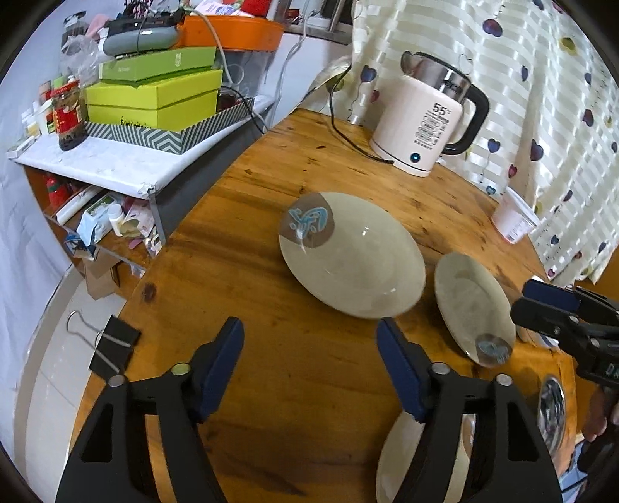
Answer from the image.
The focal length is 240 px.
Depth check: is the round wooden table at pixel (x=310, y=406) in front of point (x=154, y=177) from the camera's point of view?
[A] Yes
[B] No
A
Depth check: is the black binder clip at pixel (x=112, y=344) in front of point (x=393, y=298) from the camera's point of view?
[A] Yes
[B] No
A
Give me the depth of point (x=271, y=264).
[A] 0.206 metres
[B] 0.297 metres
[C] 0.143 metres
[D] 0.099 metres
A
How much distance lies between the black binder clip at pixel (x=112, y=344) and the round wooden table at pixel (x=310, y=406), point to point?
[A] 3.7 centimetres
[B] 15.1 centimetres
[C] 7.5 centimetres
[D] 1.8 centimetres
B
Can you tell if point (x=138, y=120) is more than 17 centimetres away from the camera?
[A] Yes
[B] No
A
